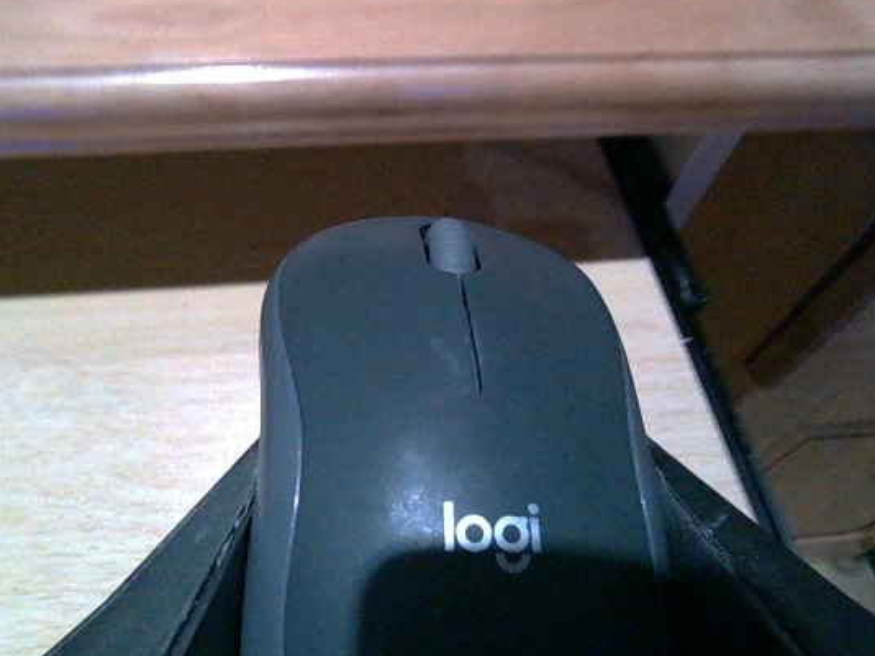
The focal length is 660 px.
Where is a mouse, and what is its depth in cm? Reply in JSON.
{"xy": [459, 528], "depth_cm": 7.4}
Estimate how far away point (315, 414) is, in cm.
8.3
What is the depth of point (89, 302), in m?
0.215
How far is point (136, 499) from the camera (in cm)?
17.6
